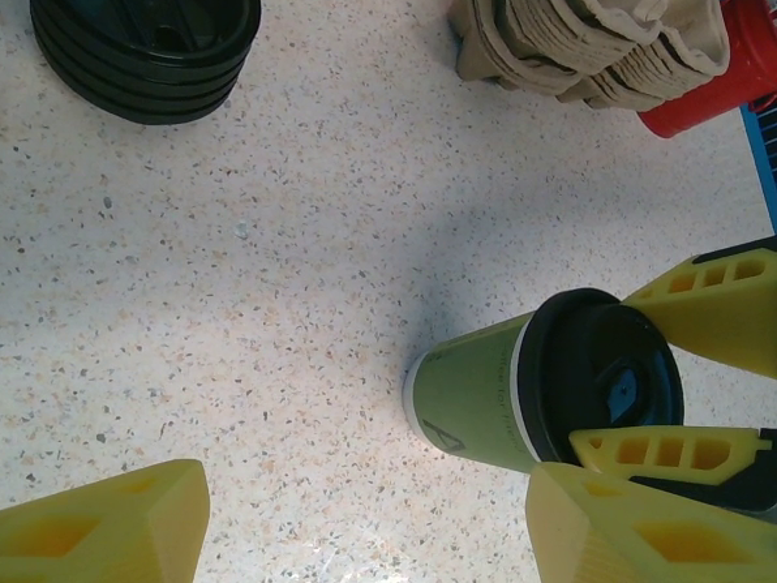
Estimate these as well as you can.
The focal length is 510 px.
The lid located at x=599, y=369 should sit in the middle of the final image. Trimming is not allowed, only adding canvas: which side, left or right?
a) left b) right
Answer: b)
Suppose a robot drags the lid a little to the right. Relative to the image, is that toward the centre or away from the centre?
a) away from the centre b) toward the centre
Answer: a)
